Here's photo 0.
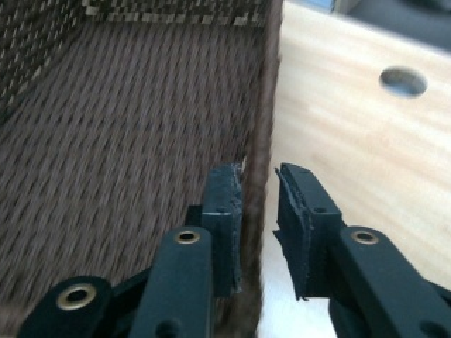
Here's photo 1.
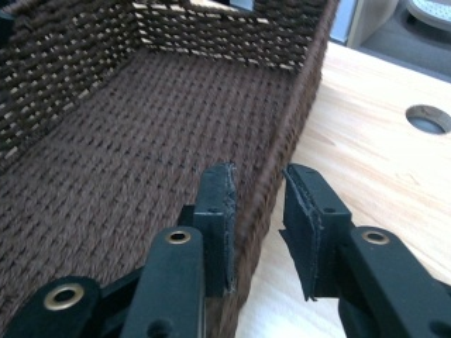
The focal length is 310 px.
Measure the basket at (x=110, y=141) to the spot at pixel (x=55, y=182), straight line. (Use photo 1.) 63mm
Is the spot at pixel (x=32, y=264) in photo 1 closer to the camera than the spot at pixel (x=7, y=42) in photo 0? yes
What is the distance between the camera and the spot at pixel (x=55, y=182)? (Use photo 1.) 281mm
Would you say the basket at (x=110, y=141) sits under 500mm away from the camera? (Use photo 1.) yes
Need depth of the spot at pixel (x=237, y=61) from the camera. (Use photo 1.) 388mm
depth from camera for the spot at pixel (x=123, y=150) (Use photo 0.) 277mm
